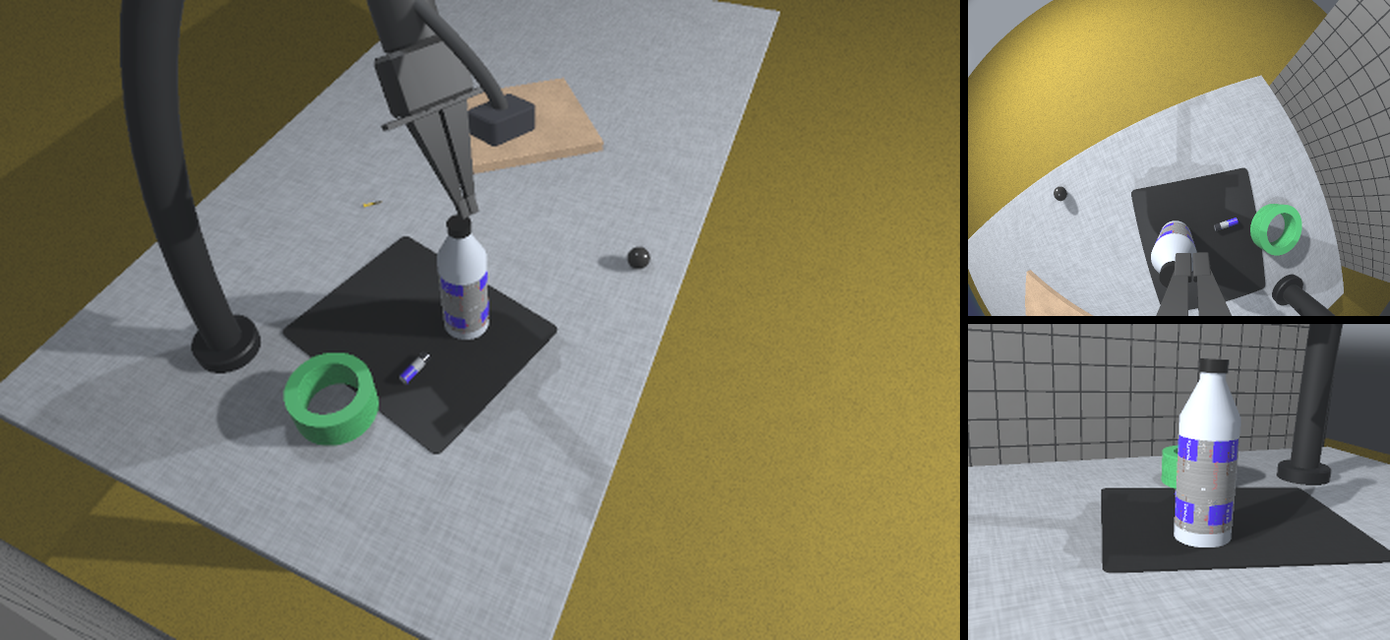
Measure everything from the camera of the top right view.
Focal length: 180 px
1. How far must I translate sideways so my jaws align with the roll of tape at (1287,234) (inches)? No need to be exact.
9 inches to the right.
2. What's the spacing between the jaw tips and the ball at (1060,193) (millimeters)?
About 352 millimeters.
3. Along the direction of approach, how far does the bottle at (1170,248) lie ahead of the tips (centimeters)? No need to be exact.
About 7 centimeters.
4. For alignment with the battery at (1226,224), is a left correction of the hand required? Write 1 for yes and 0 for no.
0
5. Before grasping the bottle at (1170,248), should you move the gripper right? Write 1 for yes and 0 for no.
0
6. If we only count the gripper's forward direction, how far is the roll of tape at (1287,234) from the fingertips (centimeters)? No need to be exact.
About 18 centimeters.
